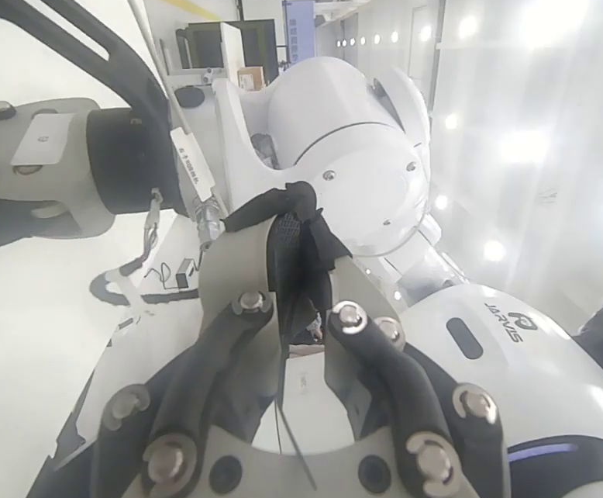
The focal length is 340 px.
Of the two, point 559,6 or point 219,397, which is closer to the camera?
point 219,397

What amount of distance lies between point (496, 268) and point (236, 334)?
6205 millimetres

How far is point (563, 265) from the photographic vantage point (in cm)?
436.6

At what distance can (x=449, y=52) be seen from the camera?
5501 mm

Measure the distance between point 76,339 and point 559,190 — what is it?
526.5 centimetres

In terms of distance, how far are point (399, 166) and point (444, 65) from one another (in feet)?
22.07

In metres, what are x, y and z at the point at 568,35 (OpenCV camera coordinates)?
(3.119, -2.502, 3.807)

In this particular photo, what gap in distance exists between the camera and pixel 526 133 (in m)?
4.52

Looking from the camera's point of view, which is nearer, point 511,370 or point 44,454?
point 44,454

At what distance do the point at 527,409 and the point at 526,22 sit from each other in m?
5.63

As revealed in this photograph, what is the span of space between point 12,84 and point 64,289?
0.720 ft

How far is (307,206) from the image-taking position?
12.3 cm

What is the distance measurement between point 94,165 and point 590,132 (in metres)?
5.14

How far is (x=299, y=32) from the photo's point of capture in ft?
19.29

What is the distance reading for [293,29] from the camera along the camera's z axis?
5846 millimetres

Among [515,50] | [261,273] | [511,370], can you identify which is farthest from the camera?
[515,50]

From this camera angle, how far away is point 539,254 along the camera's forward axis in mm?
4677

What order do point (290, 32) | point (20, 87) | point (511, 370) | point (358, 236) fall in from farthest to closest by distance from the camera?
1. point (290, 32)
2. point (511, 370)
3. point (20, 87)
4. point (358, 236)

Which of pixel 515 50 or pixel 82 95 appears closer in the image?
pixel 82 95

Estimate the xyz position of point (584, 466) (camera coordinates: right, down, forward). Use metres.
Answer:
(0.296, 0.225, 0.370)

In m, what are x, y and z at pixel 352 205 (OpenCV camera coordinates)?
(0.028, -0.025, 0.189)

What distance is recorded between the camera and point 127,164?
0.17 metres

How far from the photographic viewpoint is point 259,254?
0.343 ft
